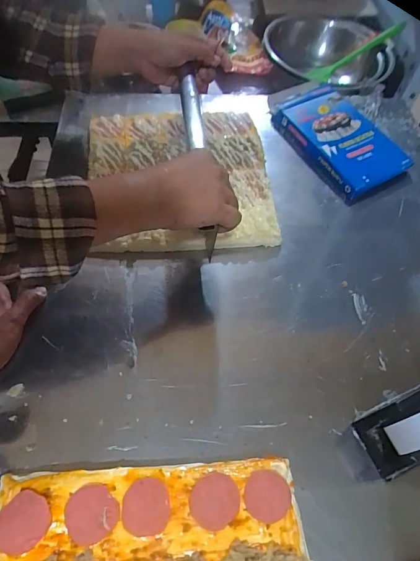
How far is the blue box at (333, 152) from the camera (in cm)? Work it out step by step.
Endpoints: (294, 97), (384, 186)
Physical span ≈ 20.7 cm
Span in the image = √((384 - 294)² + (186 - 97)²) = 127 px
Focal length ≈ 380 px
Distance from the camera = focal length · physical span / span in the image = 380 · 20.7 / 127 = 61.9 cm
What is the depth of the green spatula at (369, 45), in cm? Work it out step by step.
Endpoints: (306, 78), (406, 24)
Physical span ≈ 24.4 cm
Span in the image = √((406 - 306)² + (78 - 24)²) = 114 px
Distance from the camera = focal length · physical span / span in the image = 380 · 24.4 / 114 = 81.3 cm
